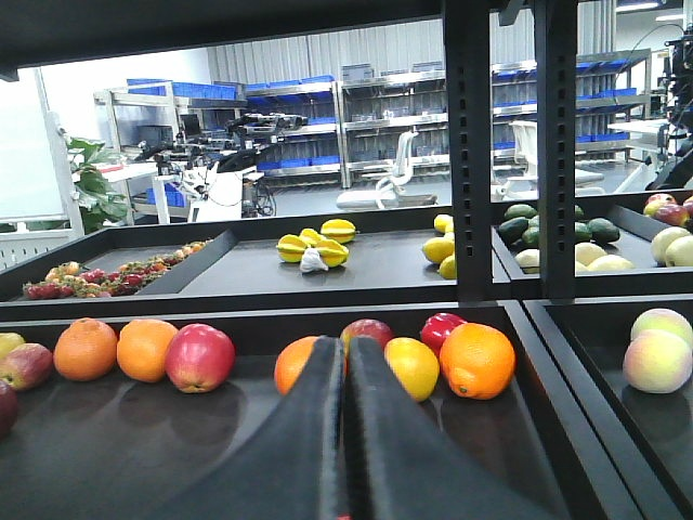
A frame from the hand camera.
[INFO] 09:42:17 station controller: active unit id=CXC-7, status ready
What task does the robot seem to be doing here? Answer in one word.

Picking

In terms of depth, which comes first from the camera: the spot at x=42, y=366 or the spot at x=14, y=460?

spot at x=14, y=460

The apple @ x=200, y=355 closer than 56 inches to the lens?

Yes

Give me the depth of the spot at x=662, y=401. Give it in inches. Number only.

25.2

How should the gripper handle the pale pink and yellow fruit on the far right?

Grip it gently around its sides so that it doesn't bruise or roll away.

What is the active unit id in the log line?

The active unit id is CXC-7.

depth of the spot at x=339, y=275 relative to the spot at x=121, y=25, how much more
Give it in inches. Number only.

11.2

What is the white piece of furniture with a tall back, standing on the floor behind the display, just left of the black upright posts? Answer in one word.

Chair

